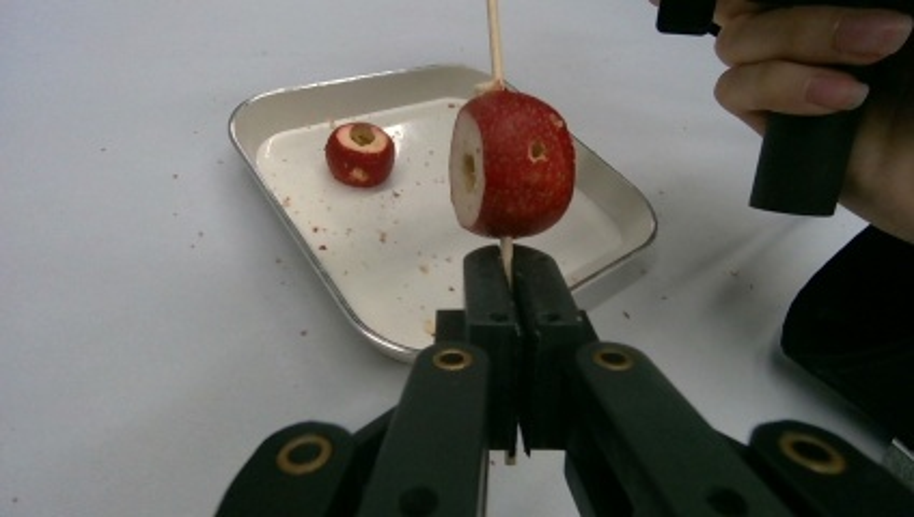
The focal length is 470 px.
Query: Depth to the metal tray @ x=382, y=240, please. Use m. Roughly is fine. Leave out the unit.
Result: 0.19
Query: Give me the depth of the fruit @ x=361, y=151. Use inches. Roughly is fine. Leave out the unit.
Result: 8
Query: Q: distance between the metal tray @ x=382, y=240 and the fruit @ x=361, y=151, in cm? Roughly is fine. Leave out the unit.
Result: 4
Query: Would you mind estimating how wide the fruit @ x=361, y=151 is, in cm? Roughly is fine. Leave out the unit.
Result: 3
